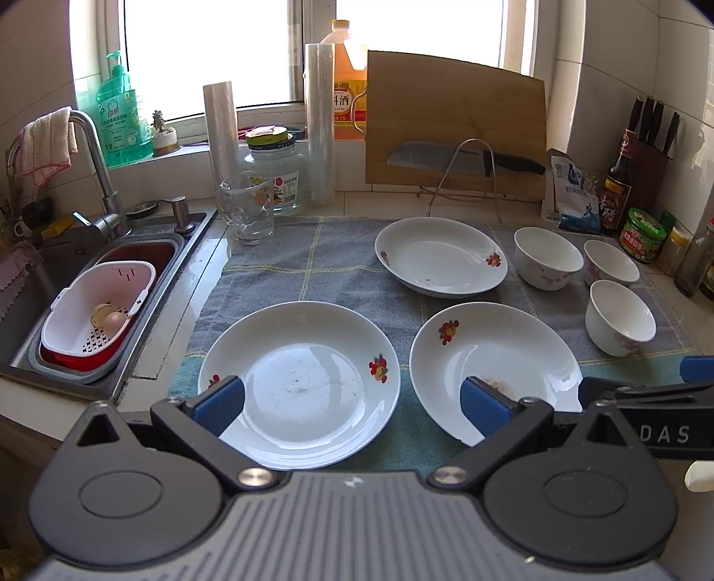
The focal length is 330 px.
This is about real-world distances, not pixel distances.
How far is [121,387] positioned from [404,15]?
0.848 metres

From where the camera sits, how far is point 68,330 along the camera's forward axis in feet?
1.295

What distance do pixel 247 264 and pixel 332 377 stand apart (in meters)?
0.225

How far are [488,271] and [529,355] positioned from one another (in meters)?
0.144

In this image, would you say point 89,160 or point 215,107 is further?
point 89,160

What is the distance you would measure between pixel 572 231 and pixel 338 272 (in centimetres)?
50.2

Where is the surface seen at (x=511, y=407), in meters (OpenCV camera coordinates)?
(0.051, 0.035, 0.095)

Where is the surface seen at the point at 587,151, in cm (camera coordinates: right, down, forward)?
(53.6, -34.0, 56.7)

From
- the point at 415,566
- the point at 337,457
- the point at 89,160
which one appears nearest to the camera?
the point at 415,566

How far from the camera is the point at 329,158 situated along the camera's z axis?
0.553 m

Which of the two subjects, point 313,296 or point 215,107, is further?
point 215,107

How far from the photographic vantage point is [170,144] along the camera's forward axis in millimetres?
600

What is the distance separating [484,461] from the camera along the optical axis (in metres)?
0.063

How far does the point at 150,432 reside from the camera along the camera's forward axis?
7.9 cm

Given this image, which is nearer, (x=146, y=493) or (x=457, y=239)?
(x=146, y=493)

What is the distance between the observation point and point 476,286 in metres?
0.410

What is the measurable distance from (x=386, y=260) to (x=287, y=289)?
136mm

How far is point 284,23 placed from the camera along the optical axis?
535 mm

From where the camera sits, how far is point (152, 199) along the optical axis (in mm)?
631

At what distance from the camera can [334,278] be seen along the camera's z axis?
433mm

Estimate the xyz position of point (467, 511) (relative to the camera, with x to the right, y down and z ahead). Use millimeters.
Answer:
(20, 37, 48)

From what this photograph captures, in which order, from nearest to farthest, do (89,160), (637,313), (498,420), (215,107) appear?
1. (498,420)
2. (637,313)
3. (215,107)
4. (89,160)

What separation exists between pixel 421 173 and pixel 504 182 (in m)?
0.162
